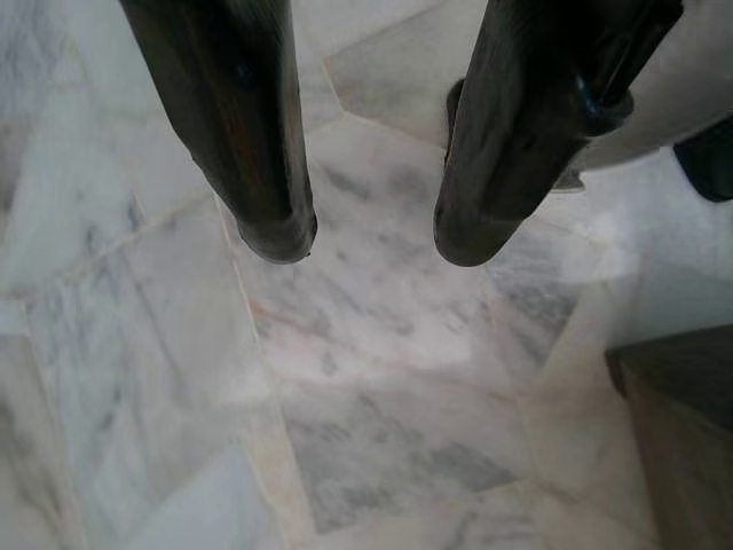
1. What's the distance to the spot at (x=370, y=531) from the camera position (inches)?
The depth is 24.4 inches.
2. What's the camera depth reading for the spot at (x=170, y=369) (inches)?
The depth is 25.4 inches.
3. how far the spot at (x=323, y=518) from the spot at (x=78, y=220)
Answer in inches.
~21.8 inches
4. Is the spot at (x=323, y=518) more than 40 inches from where the picture was taken? (Y/N)
N.
5. Looking at this photo, what's the depth of the spot at (x=78, y=220) (inches)?
26.0 inches or so.
